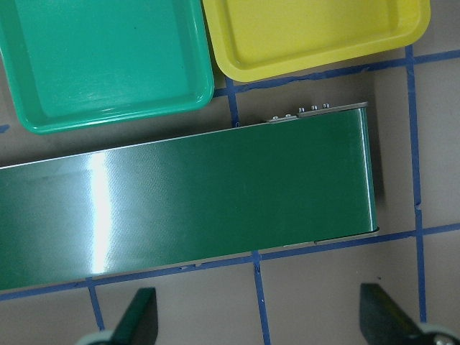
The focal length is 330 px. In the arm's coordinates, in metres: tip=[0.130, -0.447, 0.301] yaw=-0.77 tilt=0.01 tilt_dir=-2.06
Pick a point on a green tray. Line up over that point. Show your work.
Green tray: at (88, 62)
Going straight down, the gripper lands at: (241, 198)
Offset right in the picture ≈ -0.193 m
Offset up in the picture ≈ 0.170 m
Picture right, in the arm's axes = (cos(yaw), sin(yaw)) = (cos(-0.77), sin(-0.77)) = (0.718, -0.696)
Picture up, in the arm's axes = (-sin(yaw), cos(yaw)) = (0.696, 0.718)
Move = offset right × picture right + offset up × picture up = -0.193 × (0.718, -0.696) + 0.170 × (0.696, 0.718) = (-0.020, 0.256) m
New position = tip + move = (0.130, -0.447) + (-0.020, 0.256) = (0.110, -0.191) m
Length of the move = √((-0.020)² + 0.256²) = 0.257 m
Already lined up (within 0.02 m)? 0.257 ≥ 0.02, so no
